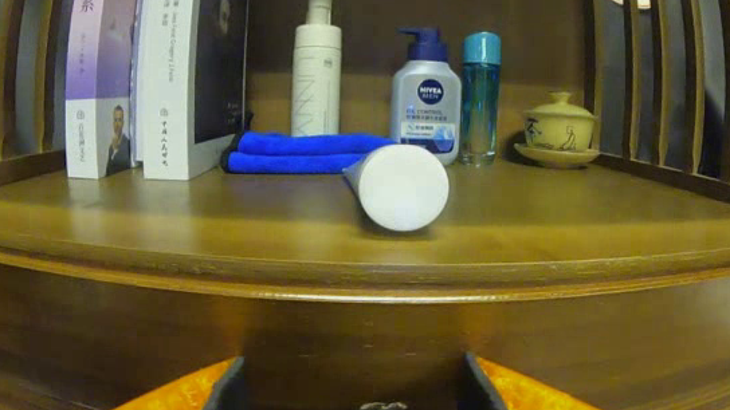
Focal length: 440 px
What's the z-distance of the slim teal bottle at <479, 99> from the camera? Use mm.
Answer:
around 377 mm
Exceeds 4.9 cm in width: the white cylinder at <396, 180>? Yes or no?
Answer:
no
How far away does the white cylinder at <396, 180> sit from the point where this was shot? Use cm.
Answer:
around 17.2 cm
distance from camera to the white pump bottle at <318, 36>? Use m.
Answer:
around 0.350 m
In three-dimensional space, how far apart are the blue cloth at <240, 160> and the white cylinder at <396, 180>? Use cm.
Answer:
around 16.0 cm
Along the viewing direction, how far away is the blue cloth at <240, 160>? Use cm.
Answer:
around 29.7 cm
